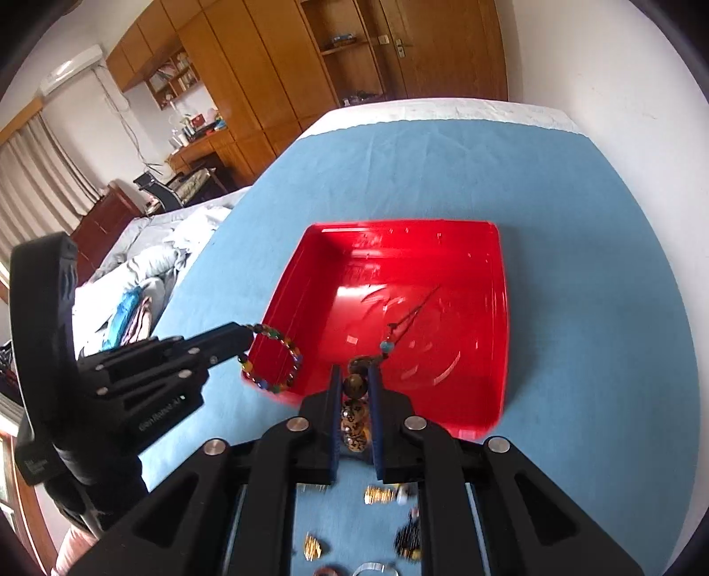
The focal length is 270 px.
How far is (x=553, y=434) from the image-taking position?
0.19 m

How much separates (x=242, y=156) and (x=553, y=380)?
2802mm

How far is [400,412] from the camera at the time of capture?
8.6cm

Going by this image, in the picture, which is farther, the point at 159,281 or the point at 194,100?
the point at 194,100

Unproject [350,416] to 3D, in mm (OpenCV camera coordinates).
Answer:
(-2, 55, 123)

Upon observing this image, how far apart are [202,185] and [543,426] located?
8.340 ft

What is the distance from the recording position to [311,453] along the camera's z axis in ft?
0.23

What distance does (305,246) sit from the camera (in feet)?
1.16

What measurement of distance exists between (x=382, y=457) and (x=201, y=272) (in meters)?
0.56

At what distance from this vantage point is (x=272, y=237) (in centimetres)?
49.1

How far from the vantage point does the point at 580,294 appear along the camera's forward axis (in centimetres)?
26.2

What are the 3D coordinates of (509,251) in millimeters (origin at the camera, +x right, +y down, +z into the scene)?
(214, -71, 329)

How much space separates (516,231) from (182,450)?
58.3 centimetres

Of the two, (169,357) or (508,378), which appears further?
(508,378)

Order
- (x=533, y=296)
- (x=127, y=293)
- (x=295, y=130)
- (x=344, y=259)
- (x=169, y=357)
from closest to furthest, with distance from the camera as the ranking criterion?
(x=169, y=357), (x=533, y=296), (x=344, y=259), (x=127, y=293), (x=295, y=130)

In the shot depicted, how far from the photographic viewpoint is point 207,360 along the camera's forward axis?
0.15 meters

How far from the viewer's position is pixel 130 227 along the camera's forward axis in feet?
6.15

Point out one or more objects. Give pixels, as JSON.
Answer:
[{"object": "silver ring", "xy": [377, 568]}, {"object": "brown bead bracelet", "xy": [355, 408]}, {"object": "dark bead bracelet", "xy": [408, 539]}]
